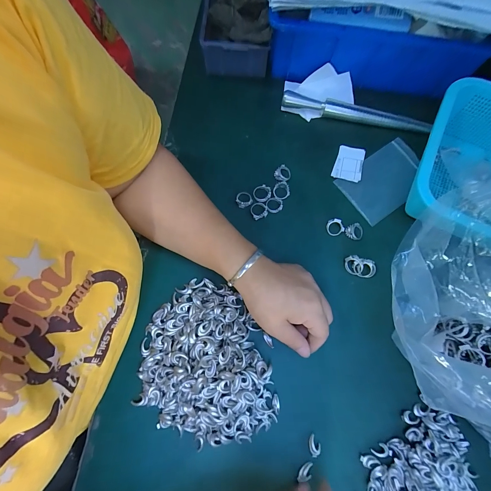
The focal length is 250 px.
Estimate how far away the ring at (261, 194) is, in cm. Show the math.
Endpoints: (252, 193), (271, 193)
Actual size ≈ 2.5 cm
Size in pixels = 271 − 252 = 19 px
Distance = focal length × actual size ÷ size in pixels = 250 × 2.5 ÷ 19 = 32.9 cm
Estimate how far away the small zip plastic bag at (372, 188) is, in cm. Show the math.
Endpoints: (351, 204), (416, 155)
Actual size ≈ 11.2 cm
Size in pixels = √((416 − 351)² + (204 − 155)²) = 81 px
Distance = focal length × actual size ÷ size in pixels = 250 × 11.2 ÷ 81 = 34.6 cm
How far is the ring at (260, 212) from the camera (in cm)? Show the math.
Endpoints: (258, 202), (258, 220)
Actual size ≈ 2.3 cm
Size in pixels = 220 − 202 = 18 px
Distance = focal length × actual size ÷ size in pixels = 250 × 2.3 ÷ 18 = 31.9 cm
